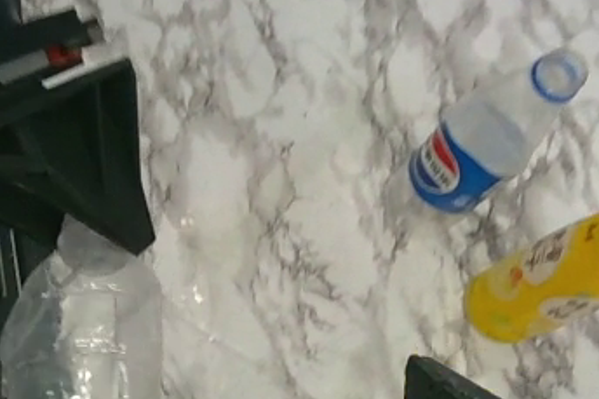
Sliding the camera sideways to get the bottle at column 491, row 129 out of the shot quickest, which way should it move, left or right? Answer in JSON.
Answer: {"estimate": "left"}
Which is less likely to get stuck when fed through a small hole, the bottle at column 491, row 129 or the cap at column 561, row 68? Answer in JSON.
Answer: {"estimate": "the cap"}
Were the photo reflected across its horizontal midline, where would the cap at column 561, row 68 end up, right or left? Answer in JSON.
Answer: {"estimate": "right"}
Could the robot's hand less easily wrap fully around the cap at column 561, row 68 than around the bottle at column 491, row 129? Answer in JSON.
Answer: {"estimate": "no"}
